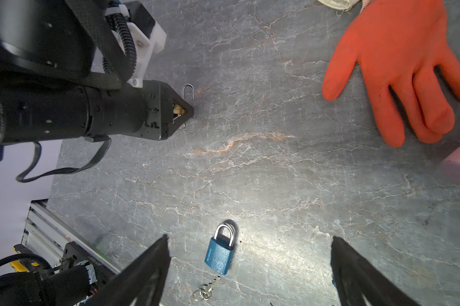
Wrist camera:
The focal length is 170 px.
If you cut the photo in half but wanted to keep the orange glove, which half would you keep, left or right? Right.
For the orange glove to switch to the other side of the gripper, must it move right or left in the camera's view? Left.
